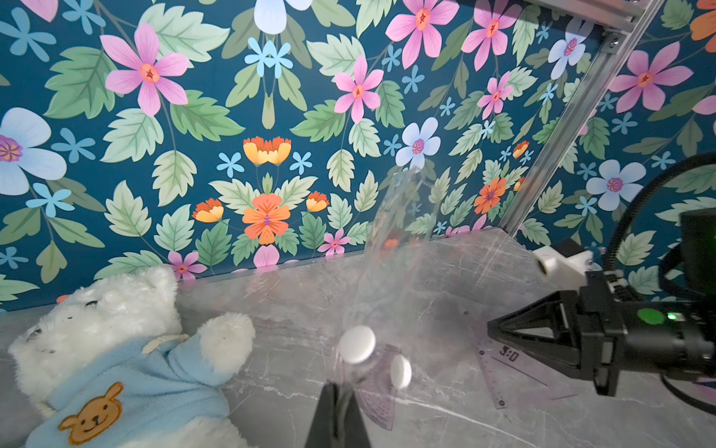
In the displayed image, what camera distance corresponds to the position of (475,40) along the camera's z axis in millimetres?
428

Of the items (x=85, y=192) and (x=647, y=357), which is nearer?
(x=647, y=357)

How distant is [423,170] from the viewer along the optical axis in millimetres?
525

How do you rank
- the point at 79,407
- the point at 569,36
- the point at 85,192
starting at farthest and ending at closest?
the point at 569,36
the point at 85,192
the point at 79,407

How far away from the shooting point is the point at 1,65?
0.754ft

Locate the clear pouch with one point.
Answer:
[393, 251]

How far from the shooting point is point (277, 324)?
1.237 ft

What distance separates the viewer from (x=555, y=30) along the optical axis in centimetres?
48.3

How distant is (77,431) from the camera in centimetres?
17.6

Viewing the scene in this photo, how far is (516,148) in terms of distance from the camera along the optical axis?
0.613m

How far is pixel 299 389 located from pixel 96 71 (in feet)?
1.192

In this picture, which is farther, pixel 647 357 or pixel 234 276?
pixel 234 276

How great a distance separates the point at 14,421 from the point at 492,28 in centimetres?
68.7

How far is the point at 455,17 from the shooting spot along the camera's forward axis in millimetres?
395

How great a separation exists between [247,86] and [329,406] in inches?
13.22

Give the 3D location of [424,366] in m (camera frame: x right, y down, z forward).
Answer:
(0.086, 0.177, 0.378)

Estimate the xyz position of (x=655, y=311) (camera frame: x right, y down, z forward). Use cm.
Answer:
(24.4, 6.7, 24.8)

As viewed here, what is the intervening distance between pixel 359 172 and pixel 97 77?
32.1 cm
